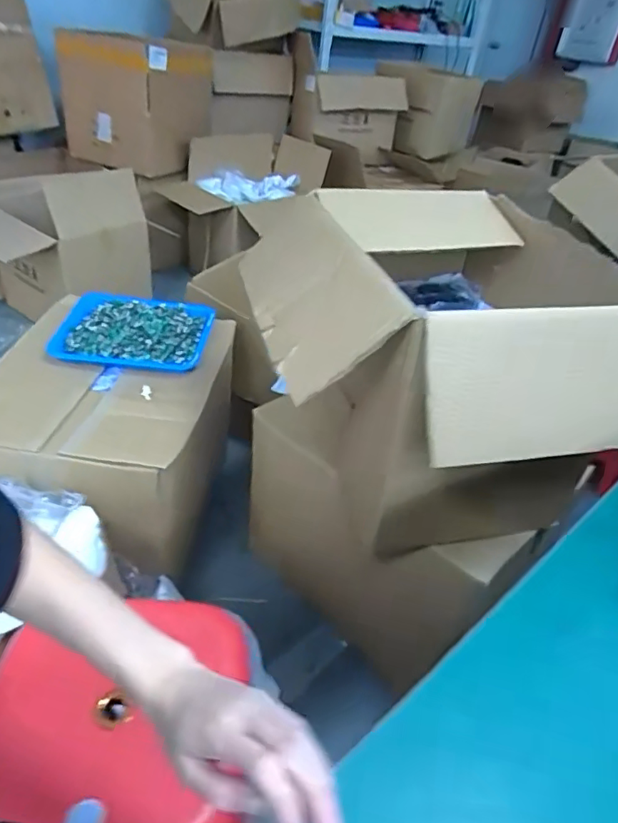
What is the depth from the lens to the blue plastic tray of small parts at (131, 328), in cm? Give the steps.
Edges: (55, 330), (205, 346)
Actual span across the line of sight ~ 35.0 cm
Apparent span = sqrt((205 - 55)**2 + (346 - 330)**2) = 151 px
Focal length ~ 540 px
Depth = focal length * actual span / apparent span = 540 * 35.0 / 151 = 125.2 cm
